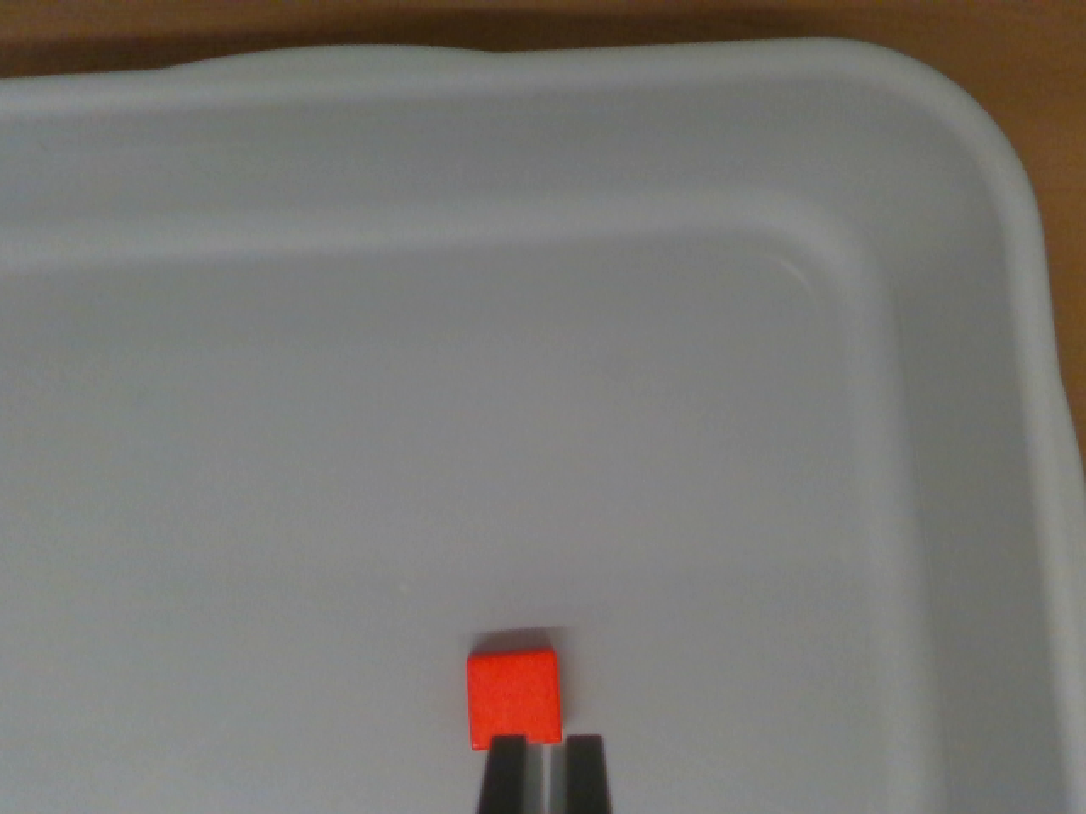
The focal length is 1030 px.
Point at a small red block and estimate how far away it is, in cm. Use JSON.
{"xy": [511, 685], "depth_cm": 50.6}
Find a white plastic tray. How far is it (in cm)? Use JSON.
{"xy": [642, 355], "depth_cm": 54.6}
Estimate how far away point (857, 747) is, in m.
0.53
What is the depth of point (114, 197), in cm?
51.5
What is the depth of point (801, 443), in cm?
54.6
